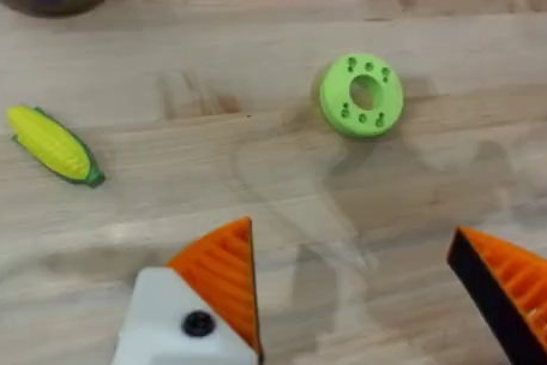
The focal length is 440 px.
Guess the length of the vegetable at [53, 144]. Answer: 9.7 cm.
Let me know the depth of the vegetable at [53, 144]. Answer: 36.2 cm.
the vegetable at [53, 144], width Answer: 3.6 cm.
